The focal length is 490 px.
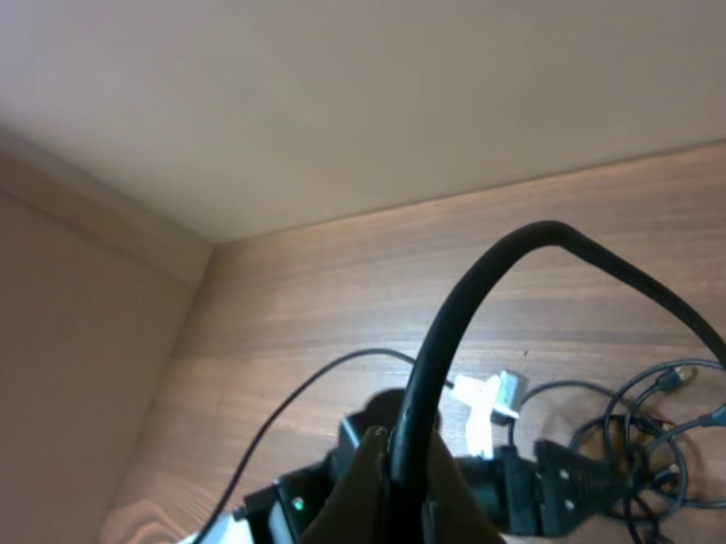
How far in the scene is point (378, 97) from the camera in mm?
594

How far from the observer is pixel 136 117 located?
77.8 centimetres

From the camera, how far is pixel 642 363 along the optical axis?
1.518 ft

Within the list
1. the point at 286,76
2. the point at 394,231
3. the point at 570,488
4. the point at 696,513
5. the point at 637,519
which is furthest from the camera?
the point at 394,231

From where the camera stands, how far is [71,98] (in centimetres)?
78.1

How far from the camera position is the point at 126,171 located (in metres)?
0.975

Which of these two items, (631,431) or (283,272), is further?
(283,272)

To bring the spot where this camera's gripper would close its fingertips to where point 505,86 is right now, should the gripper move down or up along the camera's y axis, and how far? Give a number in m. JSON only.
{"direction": "up", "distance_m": 0.236}

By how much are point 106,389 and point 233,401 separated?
31.7cm

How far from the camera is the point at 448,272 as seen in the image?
0.683 metres

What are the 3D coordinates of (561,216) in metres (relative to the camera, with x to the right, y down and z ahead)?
(0.251, -0.070, 0.597)

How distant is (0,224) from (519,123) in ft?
3.000

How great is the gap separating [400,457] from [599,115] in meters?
0.550

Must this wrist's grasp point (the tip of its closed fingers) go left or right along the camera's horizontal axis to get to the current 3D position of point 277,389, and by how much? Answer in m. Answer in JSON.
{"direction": "left", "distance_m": 0.146}

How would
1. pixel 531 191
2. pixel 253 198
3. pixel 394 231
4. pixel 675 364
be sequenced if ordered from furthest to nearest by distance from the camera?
pixel 253 198 > pixel 394 231 > pixel 531 191 > pixel 675 364

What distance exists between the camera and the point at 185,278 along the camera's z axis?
1159 millimetres

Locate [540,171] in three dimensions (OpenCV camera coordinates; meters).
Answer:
(0.238, -0.135, 0.637)

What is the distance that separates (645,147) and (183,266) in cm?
96.8

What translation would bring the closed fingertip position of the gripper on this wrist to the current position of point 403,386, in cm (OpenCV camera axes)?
(4.7, 11.7, 55.8)

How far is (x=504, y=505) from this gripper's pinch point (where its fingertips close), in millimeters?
318

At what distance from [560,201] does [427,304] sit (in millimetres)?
224

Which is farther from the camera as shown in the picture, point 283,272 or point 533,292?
point 283,272

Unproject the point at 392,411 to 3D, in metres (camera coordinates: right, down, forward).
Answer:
(0.022, 0.099, 0.347)

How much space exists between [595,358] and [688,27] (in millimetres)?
322

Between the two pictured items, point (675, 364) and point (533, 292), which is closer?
point (675, 364)

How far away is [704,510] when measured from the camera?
38.2 cm

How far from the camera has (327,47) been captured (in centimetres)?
54.3
